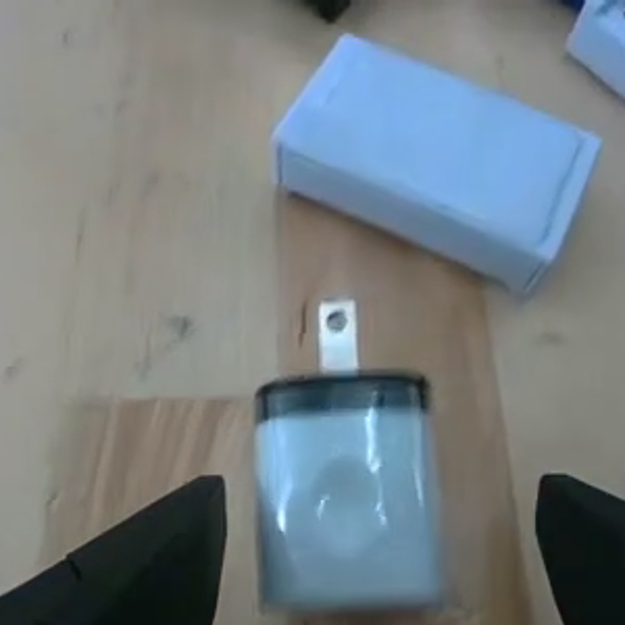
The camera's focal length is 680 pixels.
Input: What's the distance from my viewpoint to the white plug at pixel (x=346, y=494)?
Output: I'd estimate 0.097 meters.
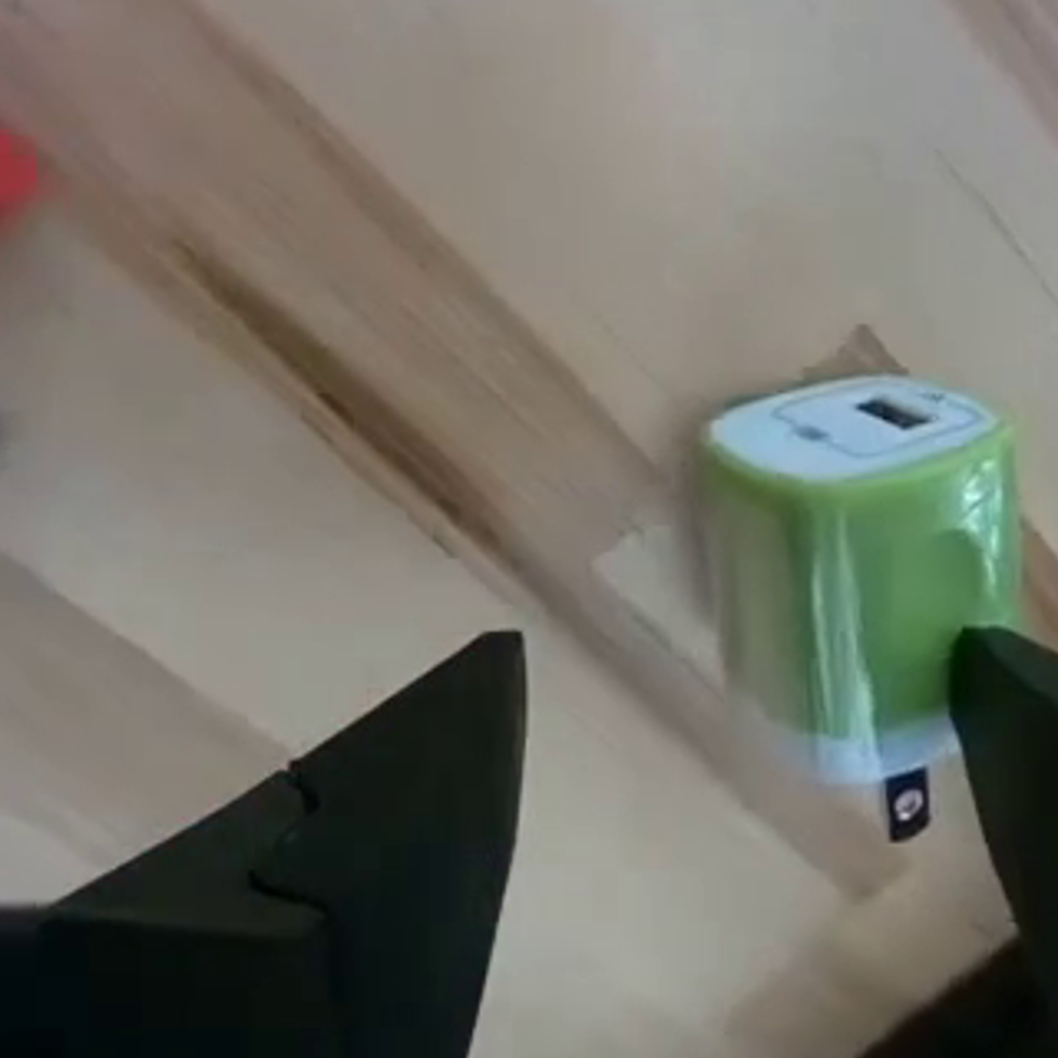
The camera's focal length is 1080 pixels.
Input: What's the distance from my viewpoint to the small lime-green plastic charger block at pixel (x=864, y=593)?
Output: I'd estimate 0.108 meters.
